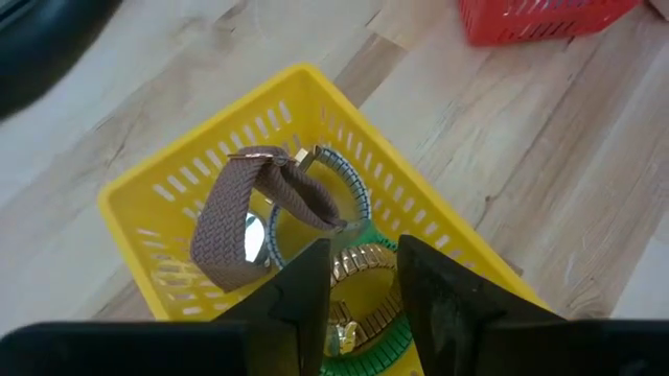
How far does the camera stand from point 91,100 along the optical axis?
0.230 meters

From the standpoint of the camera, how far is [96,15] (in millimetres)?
257

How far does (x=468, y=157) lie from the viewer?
20.2cm

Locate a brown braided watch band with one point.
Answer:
(235, 213)

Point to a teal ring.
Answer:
[345,179]

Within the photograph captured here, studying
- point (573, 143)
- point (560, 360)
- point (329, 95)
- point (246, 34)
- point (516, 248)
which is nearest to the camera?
point (560, 360)

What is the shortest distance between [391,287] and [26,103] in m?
0.273

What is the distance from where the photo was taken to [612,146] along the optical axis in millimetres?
200

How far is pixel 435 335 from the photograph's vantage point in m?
0.077

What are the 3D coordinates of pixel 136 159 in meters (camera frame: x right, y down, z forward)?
(-0.127, -0.020, 0.213)

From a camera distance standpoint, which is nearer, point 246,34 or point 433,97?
point 433,97

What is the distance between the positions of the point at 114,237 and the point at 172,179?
36mm

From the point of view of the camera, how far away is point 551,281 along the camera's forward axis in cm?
17.5

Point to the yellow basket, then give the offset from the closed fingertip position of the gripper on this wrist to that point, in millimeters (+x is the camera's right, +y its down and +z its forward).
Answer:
(157, 193), offset (-94, -18, 48)

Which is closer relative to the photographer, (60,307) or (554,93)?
(60,307)

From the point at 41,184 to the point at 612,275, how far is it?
1.096 ft

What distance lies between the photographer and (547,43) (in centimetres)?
22.9

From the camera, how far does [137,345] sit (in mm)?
35

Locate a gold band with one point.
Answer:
(360, 303)

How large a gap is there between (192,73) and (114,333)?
235 mm

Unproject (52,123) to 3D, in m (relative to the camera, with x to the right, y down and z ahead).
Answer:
(-0.191, -0.045, 0.225)
